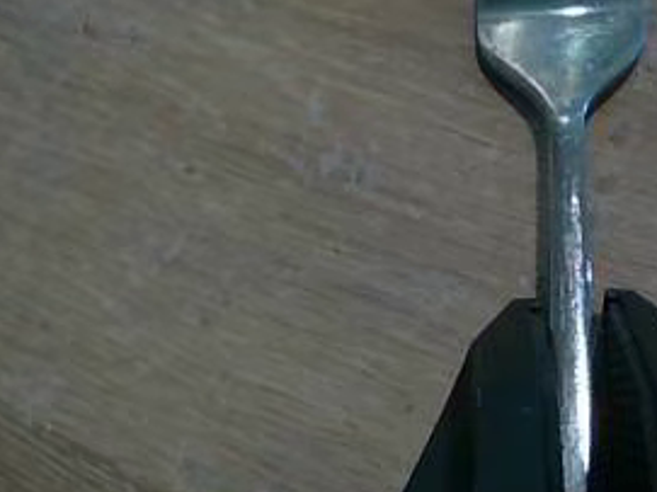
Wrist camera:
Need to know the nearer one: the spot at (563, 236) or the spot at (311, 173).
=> spot at (563, 236)
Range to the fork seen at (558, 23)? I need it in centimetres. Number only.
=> 11.6
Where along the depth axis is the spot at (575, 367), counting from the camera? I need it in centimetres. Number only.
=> 9.9
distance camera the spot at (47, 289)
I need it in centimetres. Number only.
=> 12.4
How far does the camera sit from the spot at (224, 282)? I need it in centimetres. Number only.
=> 12.0
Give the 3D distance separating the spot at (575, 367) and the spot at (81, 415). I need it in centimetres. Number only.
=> 5.5
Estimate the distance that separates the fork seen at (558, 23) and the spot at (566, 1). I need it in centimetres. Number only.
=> 0.3
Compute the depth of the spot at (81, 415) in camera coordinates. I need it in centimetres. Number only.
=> 11.6
